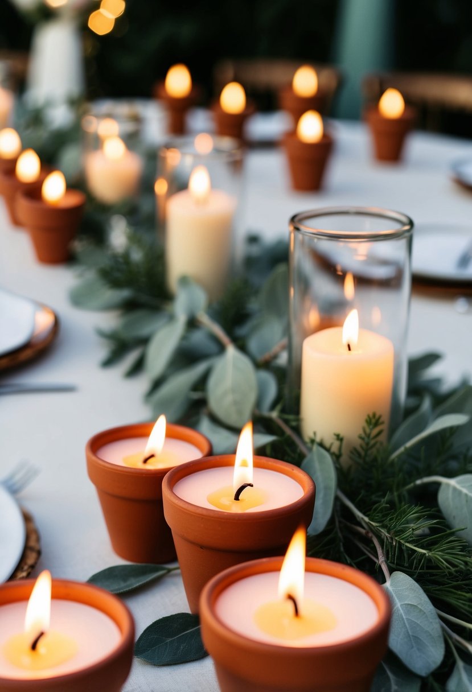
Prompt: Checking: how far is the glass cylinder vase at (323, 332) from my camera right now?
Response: The depth of the glass cylinder vase at (323, 332) is 98.8 cm.

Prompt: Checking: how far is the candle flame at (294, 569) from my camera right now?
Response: The depth of the candle flame at (294, 569) is 69.2 cm.

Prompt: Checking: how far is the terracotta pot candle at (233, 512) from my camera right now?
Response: The depth of the terracotta pot candle at (233, 512) is 76.3 cm.

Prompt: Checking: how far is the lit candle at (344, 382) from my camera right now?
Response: The depth of the lit candle at (344, 382) is 94.5 cm.

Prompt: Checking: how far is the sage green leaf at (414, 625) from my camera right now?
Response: The depth of the sage green leaf at (414, 625) is 75.0 cm.

